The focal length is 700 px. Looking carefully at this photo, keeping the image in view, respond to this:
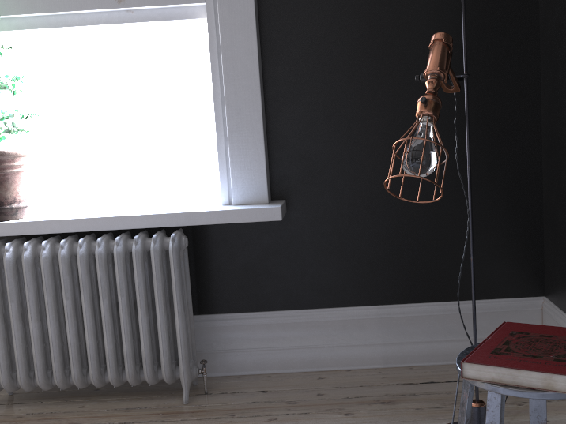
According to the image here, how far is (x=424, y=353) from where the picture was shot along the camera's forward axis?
11.9ft

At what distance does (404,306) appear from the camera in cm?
363

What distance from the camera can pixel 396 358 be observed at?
363 centimetres

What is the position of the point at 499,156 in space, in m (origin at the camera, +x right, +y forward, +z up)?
(1.10, 3.51, 0.28)

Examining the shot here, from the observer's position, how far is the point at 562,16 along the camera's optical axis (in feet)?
10.0

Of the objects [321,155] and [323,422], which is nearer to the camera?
[323,422]

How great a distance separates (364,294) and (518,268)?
81 centimetres

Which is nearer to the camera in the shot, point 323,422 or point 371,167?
point 323,422

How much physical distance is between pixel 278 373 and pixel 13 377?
4.29ft

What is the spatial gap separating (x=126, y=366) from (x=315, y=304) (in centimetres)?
99

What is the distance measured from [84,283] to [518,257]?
2.16m

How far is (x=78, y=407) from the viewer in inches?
136

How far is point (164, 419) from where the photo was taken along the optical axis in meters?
3.21

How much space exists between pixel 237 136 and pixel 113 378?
131cm

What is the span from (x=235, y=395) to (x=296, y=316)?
0.52 metres

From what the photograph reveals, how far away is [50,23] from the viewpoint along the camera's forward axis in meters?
3.54

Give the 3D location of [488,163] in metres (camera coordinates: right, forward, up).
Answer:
(1.05, 3.51, 0.25)

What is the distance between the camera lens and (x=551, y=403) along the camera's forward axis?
3030 millimetres

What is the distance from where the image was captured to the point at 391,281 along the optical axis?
3629 mm

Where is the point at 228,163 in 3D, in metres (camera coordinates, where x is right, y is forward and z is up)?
(-0.27, 3.52, 0.24)

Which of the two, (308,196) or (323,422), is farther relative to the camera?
(308,196)
